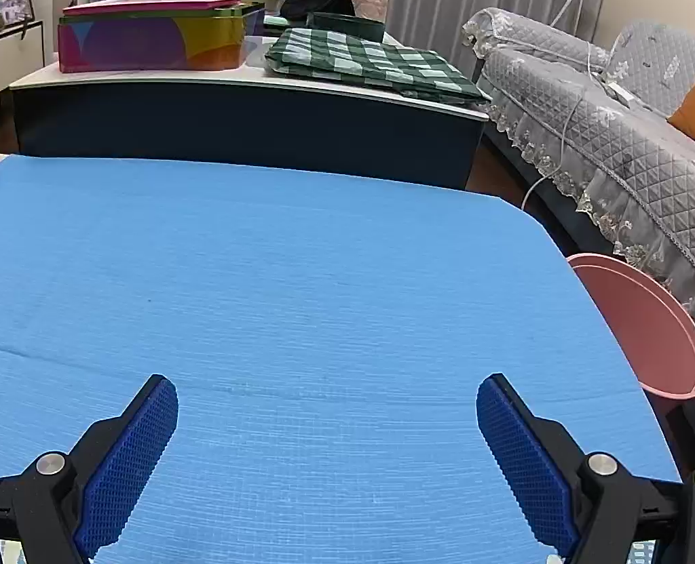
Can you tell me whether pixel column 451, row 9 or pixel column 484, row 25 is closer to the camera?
Pixel column 484, row 25.
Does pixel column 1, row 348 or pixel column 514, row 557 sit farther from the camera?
Pixel column 1, row 348.
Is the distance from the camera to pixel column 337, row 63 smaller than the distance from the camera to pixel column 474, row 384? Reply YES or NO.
NO.
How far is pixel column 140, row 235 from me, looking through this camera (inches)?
13.0 inches.
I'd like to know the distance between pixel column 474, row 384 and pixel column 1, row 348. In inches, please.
12.9 inches.
